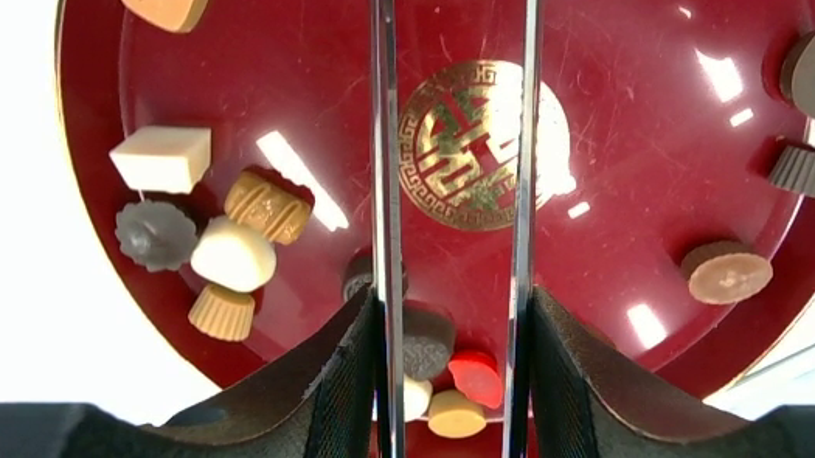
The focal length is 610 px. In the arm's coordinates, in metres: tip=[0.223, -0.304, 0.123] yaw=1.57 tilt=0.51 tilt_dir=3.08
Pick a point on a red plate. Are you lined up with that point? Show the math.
Red plate: at (672, 16)
Spot straight below the gripper: (445, 178)
Offset right in the picture ≈ 0.085 m
Offset up in the picture ≈ 0.064 m
Picture right, in the arm's axes = (cos(yaw), sin(yaw)) = (cos(1.57), sin(1.57)) = (0.001, 1.000)
Picture up, in the arm's axes = (-sin(yaw), cos(yaw)) = (-1.000, 0.001)
Move = offset right × picture right + offset up × picture up = 0.085 × (0.001, 1.000) + 0.064 × (-1.000, 0.001) = (-0.064, 0.085) m
Target = tip + move = (0.223, -0.304) + (-0.064, 0.085) = (0.159, -0.219) m
Length of the move = √((-0.064)² + 0.085²) = 0.106 m
Lined up (within 0.02 m)? 0.106 ≥ 0.02, so no
